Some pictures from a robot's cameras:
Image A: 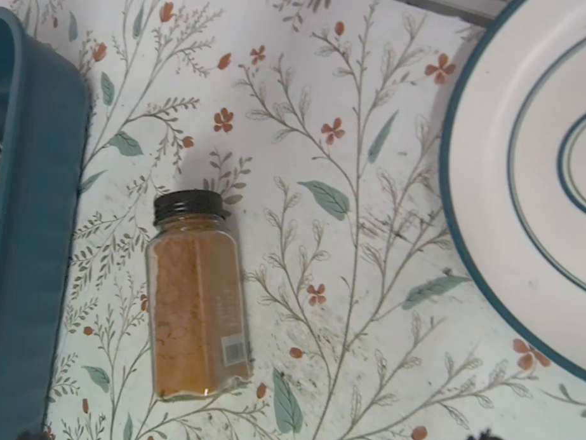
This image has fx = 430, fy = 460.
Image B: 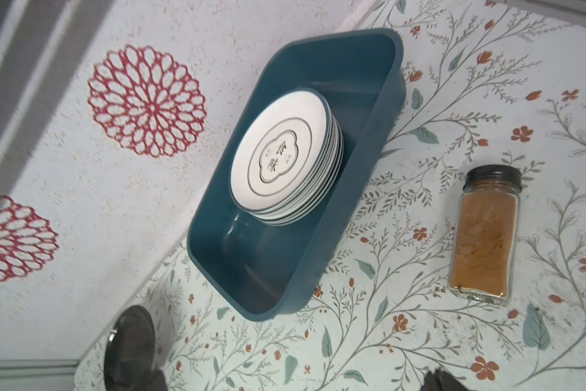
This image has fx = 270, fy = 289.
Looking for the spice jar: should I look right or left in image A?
Left.
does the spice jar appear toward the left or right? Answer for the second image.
Right.
